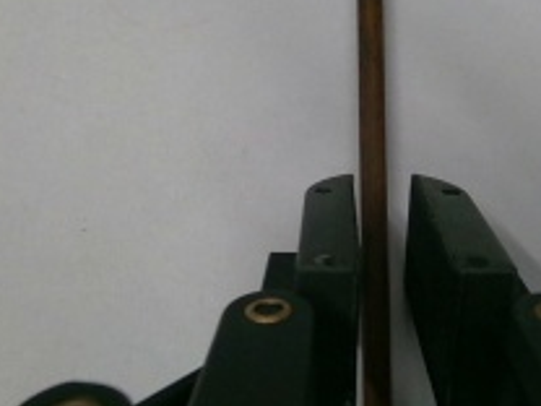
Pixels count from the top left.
1. distance camera pixel column 490, row 212
0.112 meters
2. distance camera the brown chopstick @ column 370, row 63
0.127 meters
3. distance camera pixel column 172, row 144
0.130 meters
4. distance camera pixel column 342, row 373
0.073 meters
5. distance camera pixel column 427, row 269
0.081 meters
6. distance camera pixel column 461, row 219
0.080 meters
7. Distance of pixel column 71, row 29 from the lens?
0.145 meters
